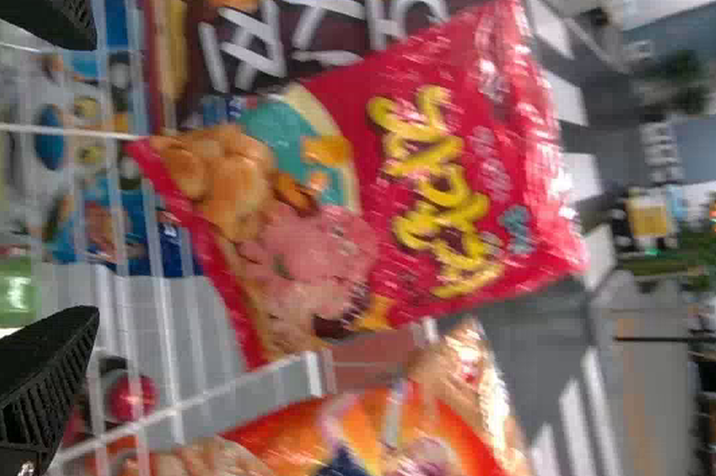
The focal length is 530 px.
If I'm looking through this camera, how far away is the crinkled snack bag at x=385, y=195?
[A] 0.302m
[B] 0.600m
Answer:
A
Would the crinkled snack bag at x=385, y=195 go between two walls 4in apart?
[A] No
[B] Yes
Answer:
A
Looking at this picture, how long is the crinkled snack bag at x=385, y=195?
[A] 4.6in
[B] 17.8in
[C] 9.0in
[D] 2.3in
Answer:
C
